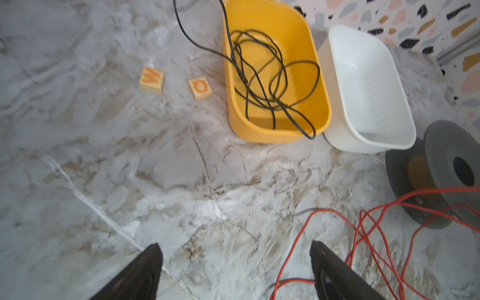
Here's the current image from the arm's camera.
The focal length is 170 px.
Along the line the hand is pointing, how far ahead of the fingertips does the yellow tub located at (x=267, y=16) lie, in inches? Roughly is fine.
13
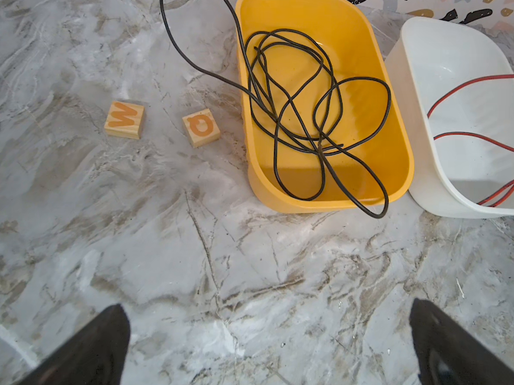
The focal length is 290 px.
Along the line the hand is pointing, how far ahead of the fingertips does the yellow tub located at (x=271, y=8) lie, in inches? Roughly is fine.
13
